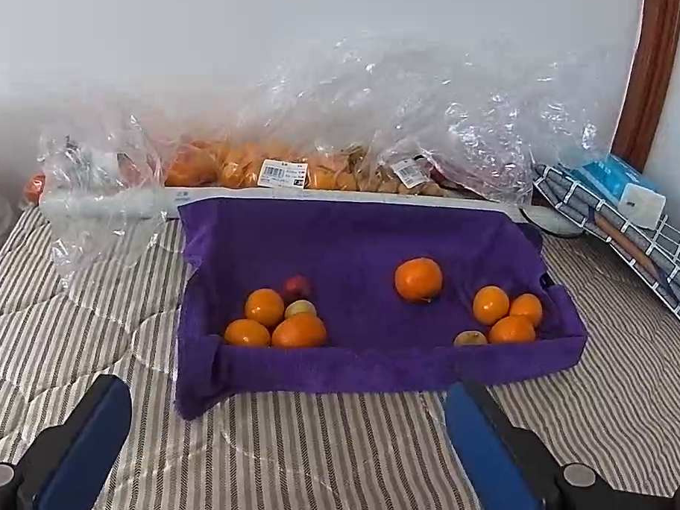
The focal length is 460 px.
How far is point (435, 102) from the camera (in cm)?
55.4
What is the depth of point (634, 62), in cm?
58.6
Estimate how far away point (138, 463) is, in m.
0.27
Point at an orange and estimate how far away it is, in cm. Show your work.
Location: (417, 276)
Edge pixels: (394, 279), (442, 279)
Apparent size = 442 − 394 = 48 px
Real size ≈ 4.4 cm
Distance from the camera = focal length × real size ÷ apparent size = 460 × 4.4 ÷ 48 = 42.2 cm
